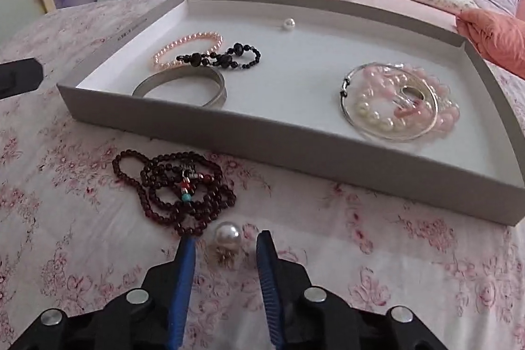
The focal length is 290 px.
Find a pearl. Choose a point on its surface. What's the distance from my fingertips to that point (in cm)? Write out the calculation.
Where the fingertips would meet: at (228, 248), depth ≈ 12.9 cm
Pearl: at (228, 237), depth ≈ 12.6 cm
Forward = object depth - fingertip depth = 12.6 - 12.9 = -0.3 cm
Right of the fingertips ≈ 0.0 cm
Down from the fingertips ≈ -0.6 cm
Straight-line distance = √(forward² + right² + down²) = √((-0.3)² + 0.0² + (-0.6)²) = 0.7 cm
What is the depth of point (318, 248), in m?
0.125
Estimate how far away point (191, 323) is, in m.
0.109
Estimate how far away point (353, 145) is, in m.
0.121
